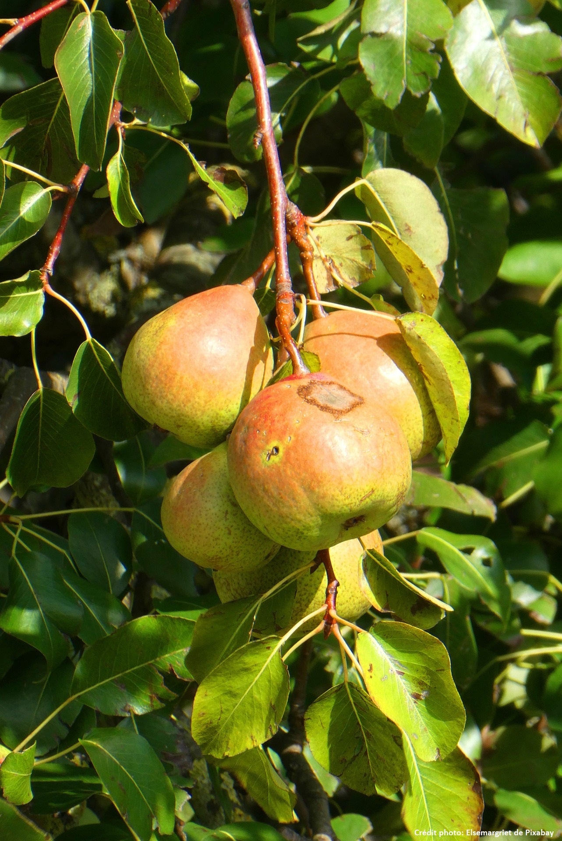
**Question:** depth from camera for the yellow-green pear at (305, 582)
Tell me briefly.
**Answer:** Around 45.9 cm.

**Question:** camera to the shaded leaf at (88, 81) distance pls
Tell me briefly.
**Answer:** Close to 46.9 cm.

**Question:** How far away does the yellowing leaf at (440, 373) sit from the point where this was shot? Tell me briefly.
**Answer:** That's 43.8 cm.

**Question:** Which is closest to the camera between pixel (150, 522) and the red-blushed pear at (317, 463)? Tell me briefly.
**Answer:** The red-blushed pear at (317, 463) is closer to the camera.

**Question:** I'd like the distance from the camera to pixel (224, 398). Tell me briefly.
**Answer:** I'd estimate 44.7 cm.

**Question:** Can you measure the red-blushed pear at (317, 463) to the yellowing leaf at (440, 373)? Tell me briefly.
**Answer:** Around 7.5 cm.

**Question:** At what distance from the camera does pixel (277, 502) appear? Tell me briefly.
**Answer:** Roughly 39.8 cm from the viewpoint.

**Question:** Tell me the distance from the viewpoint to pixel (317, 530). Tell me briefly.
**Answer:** Its depth is about 40.0 cm.

